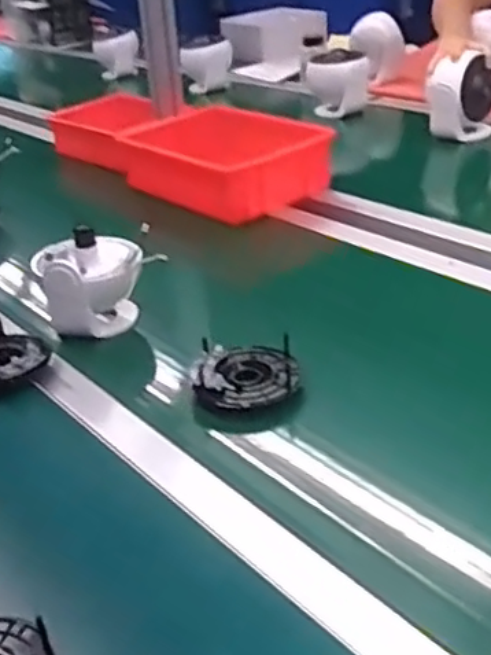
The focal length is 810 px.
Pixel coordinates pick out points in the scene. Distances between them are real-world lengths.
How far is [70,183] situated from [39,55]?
1383 millimetres

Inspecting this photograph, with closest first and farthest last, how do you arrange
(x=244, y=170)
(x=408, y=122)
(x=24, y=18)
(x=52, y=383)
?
(x=52, y=383) < (x=244, y=170) < (x=408, y=122) < (x=24, y=18)

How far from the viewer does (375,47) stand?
5.239 feet

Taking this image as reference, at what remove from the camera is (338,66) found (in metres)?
1.46

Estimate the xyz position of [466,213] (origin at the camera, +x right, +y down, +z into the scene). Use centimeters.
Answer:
(36.9, -19.1, 139.6)

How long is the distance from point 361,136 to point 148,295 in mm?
503

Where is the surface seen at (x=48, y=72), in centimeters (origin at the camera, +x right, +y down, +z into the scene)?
(-62.2, -80.5, 251.7)

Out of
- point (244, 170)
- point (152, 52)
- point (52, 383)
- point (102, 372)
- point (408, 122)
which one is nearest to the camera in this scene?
point (52, 383)

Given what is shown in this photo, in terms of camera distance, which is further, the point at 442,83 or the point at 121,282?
the point at 442,83

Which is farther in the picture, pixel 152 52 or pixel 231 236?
pixel 231 236

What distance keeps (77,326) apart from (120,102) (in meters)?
0.71

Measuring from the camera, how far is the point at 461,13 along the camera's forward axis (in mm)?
1426

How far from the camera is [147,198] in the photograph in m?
1.38

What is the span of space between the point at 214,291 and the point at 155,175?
280 mm

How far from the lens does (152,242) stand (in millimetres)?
1422

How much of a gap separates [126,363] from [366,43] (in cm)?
97.7

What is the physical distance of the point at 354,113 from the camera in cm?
150.0

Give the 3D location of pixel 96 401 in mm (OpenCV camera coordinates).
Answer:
(-161, 80, 863)

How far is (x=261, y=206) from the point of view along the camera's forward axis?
1117mm

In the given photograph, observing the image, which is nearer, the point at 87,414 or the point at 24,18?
the point at 87,414

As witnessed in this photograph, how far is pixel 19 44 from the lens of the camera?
2617mm

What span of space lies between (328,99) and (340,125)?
56 millimetres

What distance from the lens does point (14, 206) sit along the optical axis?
1242 mm
